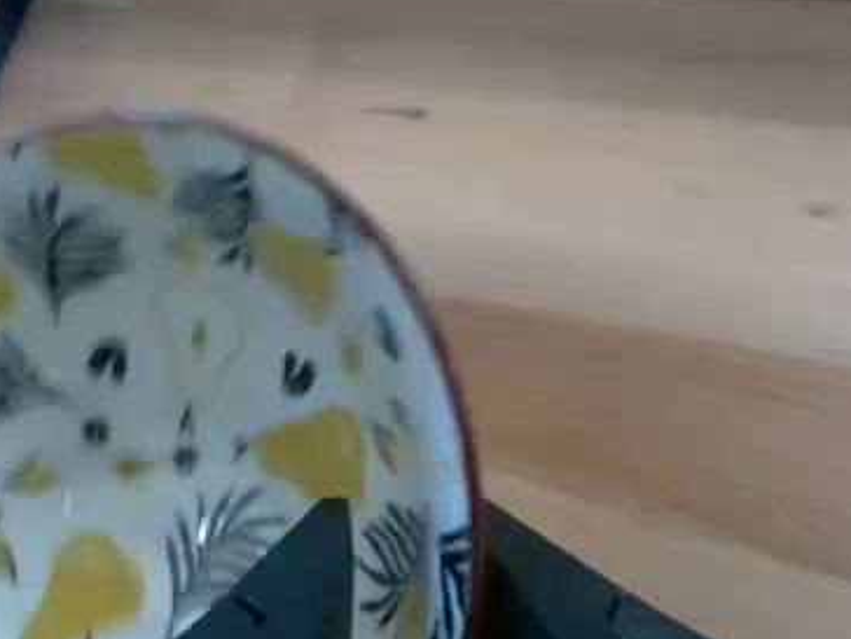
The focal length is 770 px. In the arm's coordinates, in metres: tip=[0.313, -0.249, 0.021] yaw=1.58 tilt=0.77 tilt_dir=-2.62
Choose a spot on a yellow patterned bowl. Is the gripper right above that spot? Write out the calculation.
Yellow patterned bowl: pixel (118, 361)
Where the gripper would land: (471, 550)
Gap right in the picture ≈ -0.042 m
Gap up in the picture ≈ 0.026 m
Picture right, in the arm's axes = (cos(yaw), sin(yaw)) = (cos(1.58), sin(1.58)) = (-0.009, 1.000)
Picture up, in the arm's axes = (-sin(yaw), cos(yaw)) = (-1.000, -0.009)
Move = gap right × picture right + gap up × picture up = -0.042 × (-0.009, 1.000) + 0.026 × (-1.000, -0.009) = (-0.026, -0.042) m
Target = tip + move = (0.313, -0.249) + (-0.026, -0.042) = (0.287, -0.291) m
Length of the move = √((-0.026)² + (-0.042)²) = 0.049 m
Lined up (within 0.02 m)? 0.049 ≥ 0.02, so no
